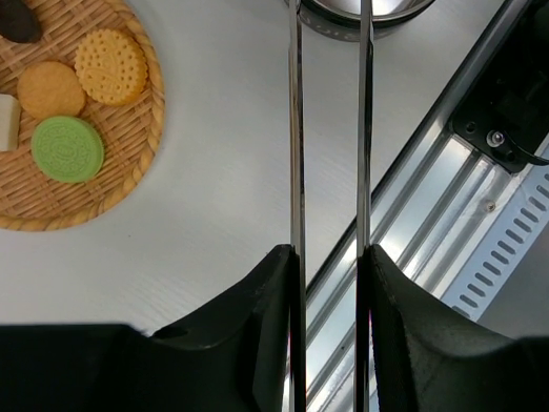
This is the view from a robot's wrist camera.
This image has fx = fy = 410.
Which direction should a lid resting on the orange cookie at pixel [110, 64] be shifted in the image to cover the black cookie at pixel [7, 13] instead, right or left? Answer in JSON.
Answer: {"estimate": "left"}
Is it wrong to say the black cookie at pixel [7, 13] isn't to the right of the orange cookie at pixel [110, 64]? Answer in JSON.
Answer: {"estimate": "no"}
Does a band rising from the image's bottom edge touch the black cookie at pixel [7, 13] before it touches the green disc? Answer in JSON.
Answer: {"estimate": "no"}
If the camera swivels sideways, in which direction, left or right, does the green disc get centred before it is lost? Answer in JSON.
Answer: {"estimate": "left"}
